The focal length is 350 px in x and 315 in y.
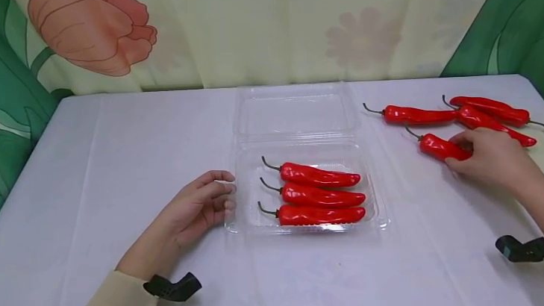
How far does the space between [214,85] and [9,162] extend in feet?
1.37

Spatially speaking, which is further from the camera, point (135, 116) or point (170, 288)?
point (135, 116)

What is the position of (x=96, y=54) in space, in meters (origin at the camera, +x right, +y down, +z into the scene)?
(-0.342, -0.212, 0.651)

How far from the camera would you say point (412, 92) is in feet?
2.31

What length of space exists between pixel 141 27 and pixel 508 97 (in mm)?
731

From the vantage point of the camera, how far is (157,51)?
696 millimetres

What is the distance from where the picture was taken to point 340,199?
1.772 ft

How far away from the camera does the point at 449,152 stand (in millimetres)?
595

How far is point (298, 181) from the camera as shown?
57.0 cm

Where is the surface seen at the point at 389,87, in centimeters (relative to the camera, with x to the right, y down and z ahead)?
(24.3, -14.9, 71.2)

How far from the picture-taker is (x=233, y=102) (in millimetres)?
697

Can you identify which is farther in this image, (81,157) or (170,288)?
(81,157)

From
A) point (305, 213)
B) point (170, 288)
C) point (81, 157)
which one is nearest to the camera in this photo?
point (170, 288)

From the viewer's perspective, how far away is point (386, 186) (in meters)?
0.60

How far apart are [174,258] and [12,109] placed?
46.4cm

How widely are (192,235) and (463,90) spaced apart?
60.0 cm

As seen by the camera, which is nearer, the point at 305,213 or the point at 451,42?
the point at 305,213

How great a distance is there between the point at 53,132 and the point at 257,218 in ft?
1.55

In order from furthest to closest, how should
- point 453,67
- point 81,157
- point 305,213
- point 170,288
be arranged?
point 453,67 → point 81,157 → point 305,213 → point 170,288

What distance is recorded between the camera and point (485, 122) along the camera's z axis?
634 millimetres

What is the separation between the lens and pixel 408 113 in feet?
2.08

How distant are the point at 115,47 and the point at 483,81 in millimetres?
760

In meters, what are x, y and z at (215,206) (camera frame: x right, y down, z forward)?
(-0.091, 0.093, 0.566)
